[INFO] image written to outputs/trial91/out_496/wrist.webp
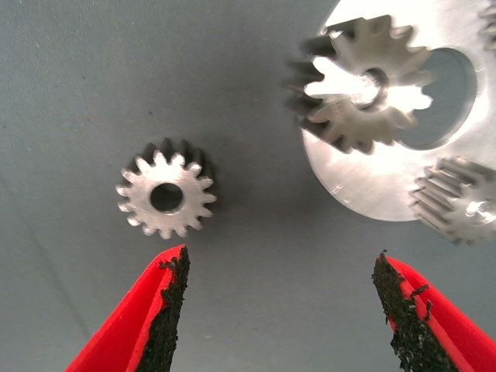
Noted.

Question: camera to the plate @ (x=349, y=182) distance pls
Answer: Roughly 17.3 centimetres

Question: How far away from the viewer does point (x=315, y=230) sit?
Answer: Roughly 19.1 centimetres

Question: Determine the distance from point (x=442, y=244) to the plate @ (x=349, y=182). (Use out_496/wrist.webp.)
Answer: Roughly 9.7 centimetres

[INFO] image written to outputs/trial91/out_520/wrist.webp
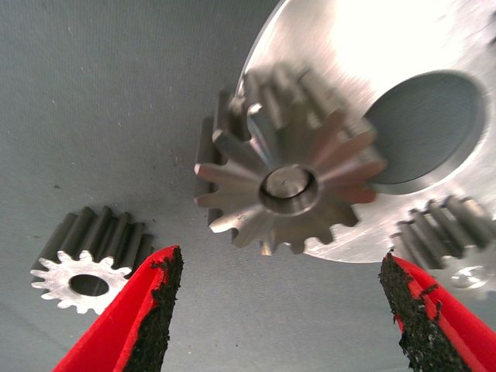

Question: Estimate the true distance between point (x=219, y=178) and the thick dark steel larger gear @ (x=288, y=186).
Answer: Roughly 2.1 centimetres

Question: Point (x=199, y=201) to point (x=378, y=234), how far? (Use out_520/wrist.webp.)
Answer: Roughly 10.0 centimetres

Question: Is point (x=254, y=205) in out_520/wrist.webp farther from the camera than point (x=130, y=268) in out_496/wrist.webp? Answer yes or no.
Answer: No

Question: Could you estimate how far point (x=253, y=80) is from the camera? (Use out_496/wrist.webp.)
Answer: Roughly 15.0 centimetres

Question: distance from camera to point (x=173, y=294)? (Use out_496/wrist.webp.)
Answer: Roughly 7.8 centimetres

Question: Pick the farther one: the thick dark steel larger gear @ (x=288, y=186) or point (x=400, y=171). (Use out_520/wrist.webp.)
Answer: Point (x=400, y=171)

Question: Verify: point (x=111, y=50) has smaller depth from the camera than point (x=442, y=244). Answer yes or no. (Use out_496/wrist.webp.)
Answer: Yes

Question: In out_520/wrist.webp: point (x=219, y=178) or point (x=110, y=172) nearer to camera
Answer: Point (x=219, y=178)

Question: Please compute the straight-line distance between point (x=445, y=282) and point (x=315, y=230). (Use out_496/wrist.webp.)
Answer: Roughly 12.2 centimetres

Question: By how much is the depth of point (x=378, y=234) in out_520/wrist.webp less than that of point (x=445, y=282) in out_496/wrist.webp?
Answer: 8.2 centimetres

